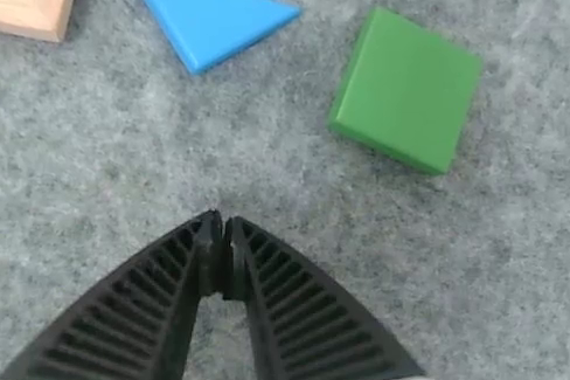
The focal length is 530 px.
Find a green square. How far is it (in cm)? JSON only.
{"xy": [407, 89], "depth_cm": 14.3}
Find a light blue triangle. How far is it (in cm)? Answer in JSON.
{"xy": [206, 20], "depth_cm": 13.5}
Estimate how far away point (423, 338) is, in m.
0.146
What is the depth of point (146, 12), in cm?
14.1
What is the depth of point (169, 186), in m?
0.137
